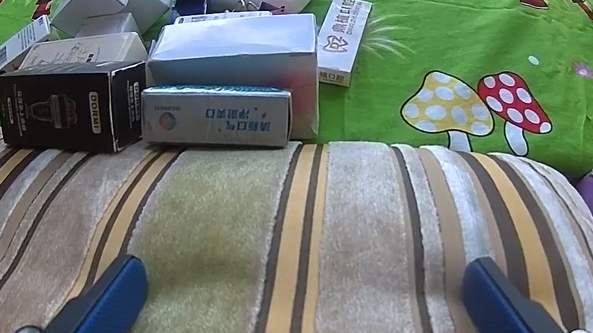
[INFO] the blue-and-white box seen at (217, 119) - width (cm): 2.7
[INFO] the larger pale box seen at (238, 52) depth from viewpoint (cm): 18.1
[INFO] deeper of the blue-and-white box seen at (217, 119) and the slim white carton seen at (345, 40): slim white carton
